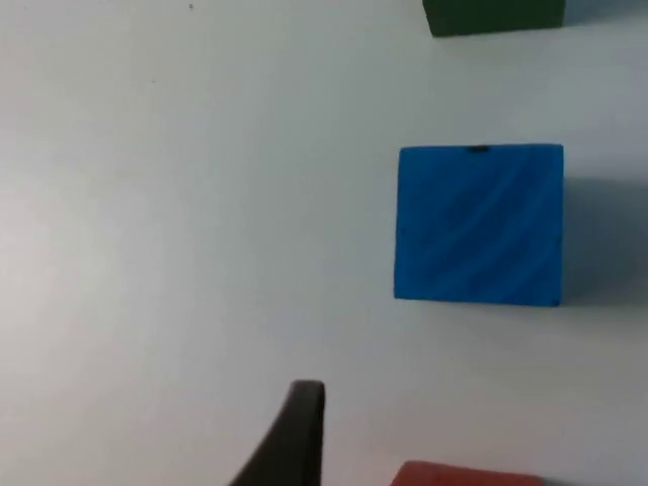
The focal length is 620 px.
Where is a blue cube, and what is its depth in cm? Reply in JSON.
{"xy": [479, 225], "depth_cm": 18.7}
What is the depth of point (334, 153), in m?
0.26
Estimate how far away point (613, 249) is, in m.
0.23
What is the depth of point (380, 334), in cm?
24.6
